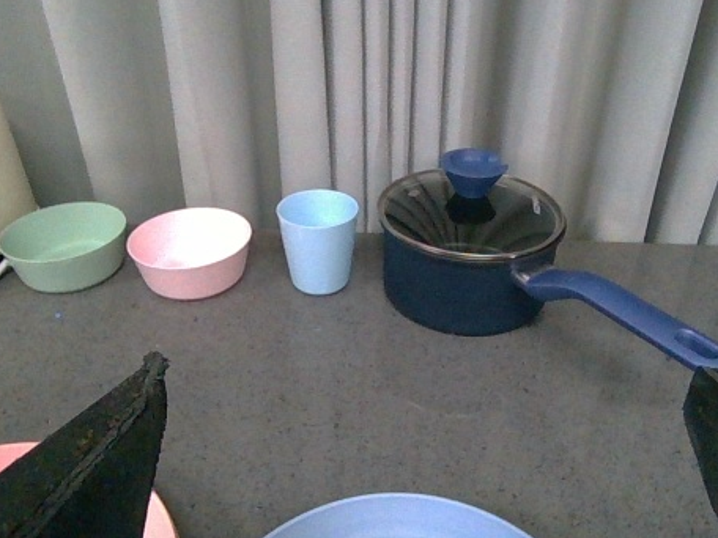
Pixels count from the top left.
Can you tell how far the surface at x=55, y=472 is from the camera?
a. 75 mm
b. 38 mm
a. 75 mm
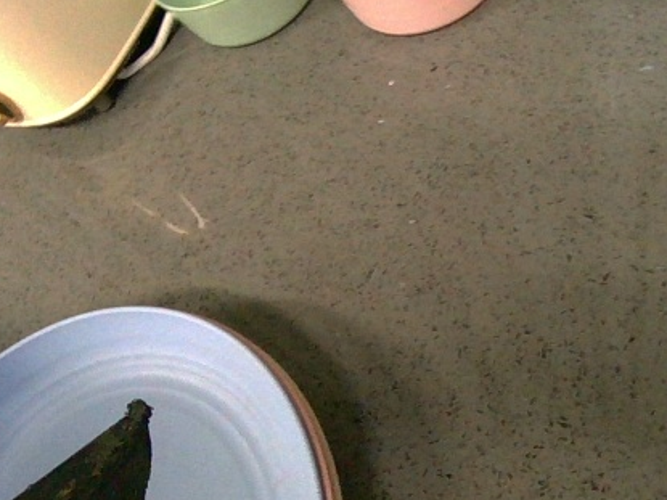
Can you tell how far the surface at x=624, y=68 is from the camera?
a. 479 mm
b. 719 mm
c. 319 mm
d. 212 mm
c. 319 mm
